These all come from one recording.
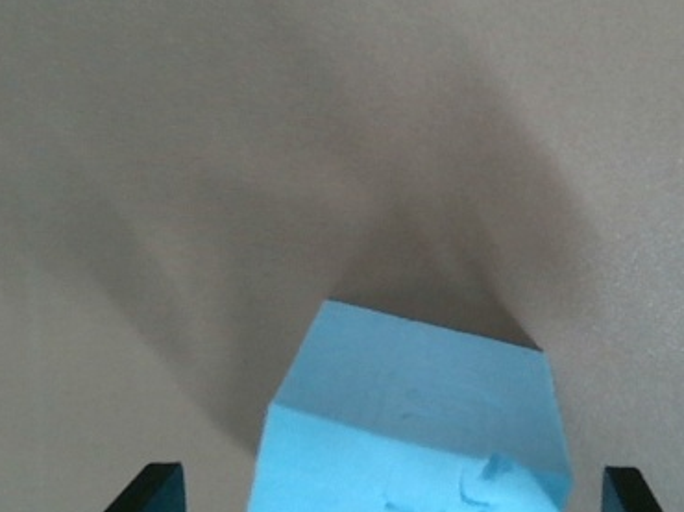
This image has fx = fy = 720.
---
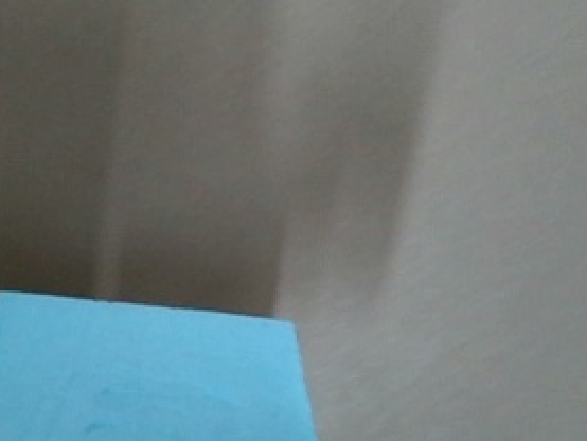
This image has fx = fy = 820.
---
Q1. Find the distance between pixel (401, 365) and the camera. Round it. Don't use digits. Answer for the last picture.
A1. seven inches

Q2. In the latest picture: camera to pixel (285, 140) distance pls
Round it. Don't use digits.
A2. seven inches

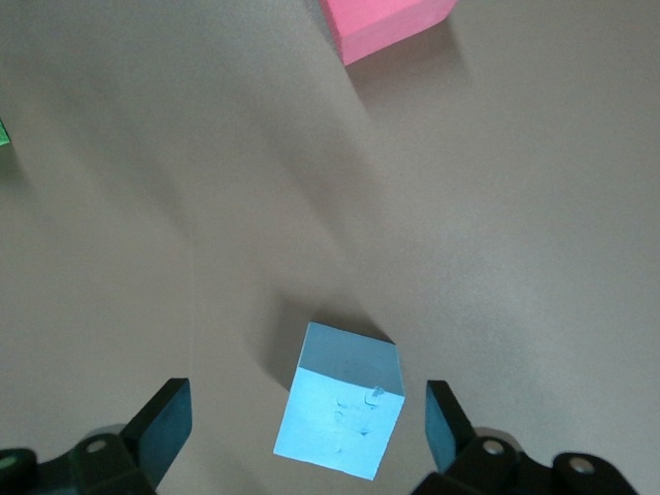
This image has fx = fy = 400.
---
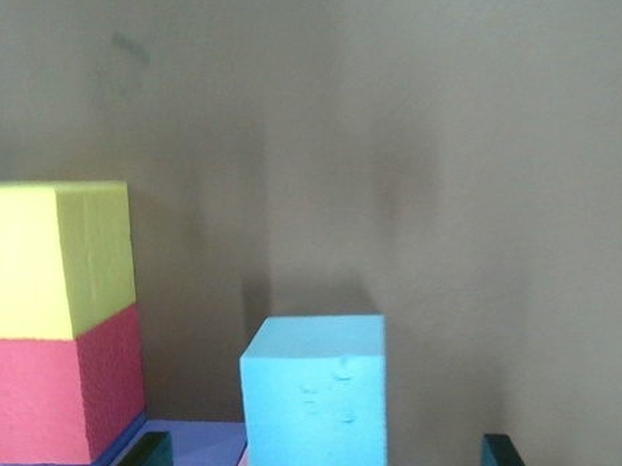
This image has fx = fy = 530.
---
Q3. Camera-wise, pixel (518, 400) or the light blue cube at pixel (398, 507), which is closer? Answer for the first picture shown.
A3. the light blue cube at pixel (398, 507)

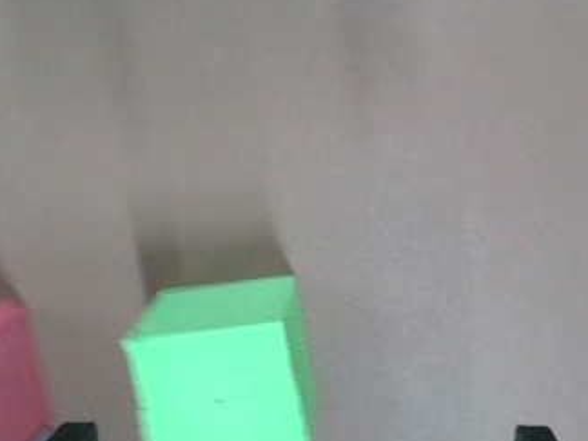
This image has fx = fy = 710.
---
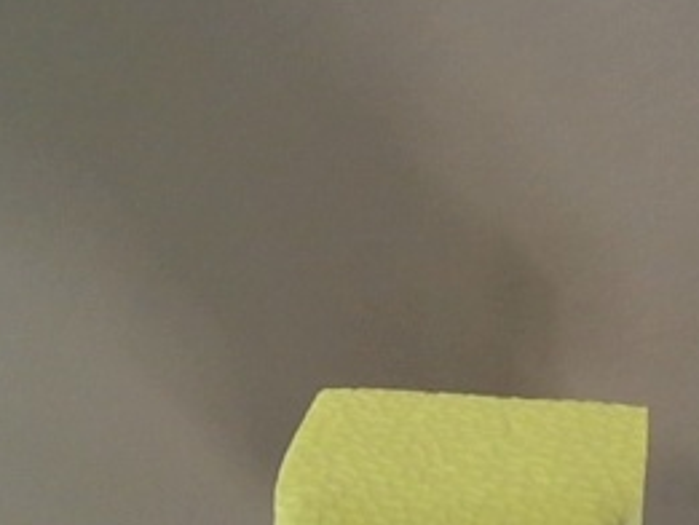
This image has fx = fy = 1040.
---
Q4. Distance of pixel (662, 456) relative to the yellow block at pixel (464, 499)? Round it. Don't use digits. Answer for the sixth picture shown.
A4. four inches

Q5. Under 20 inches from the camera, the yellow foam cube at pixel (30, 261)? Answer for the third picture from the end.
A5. yes

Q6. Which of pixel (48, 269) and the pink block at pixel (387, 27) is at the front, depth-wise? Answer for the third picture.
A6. the pink block at pixel (387, 27)

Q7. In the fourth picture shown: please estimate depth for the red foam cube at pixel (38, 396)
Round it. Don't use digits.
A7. nine inches

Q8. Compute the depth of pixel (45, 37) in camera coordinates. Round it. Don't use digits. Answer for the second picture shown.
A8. six inches

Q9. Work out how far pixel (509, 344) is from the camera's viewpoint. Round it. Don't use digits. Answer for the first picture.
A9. seven inches

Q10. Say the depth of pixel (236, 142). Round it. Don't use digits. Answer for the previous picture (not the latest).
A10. twelve inches

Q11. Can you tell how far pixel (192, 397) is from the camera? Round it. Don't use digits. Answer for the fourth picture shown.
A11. eleven inches

